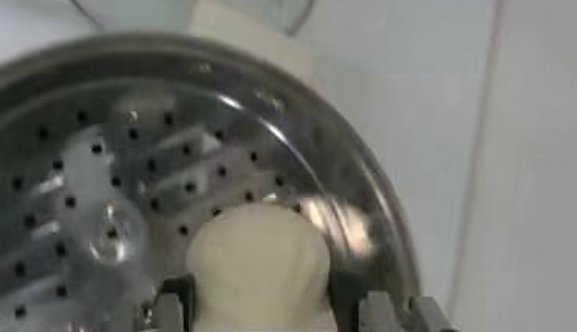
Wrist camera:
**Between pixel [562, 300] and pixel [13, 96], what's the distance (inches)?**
Close to 18.4in.

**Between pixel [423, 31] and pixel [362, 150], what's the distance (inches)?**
Close to 13.7in.

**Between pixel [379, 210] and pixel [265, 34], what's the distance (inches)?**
Close to 4.9in.

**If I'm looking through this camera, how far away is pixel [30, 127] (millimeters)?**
That's 291mm.

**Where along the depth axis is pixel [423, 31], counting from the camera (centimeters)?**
Approximately 59.4cm.

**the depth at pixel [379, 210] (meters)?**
I'd estimate 0.302m.

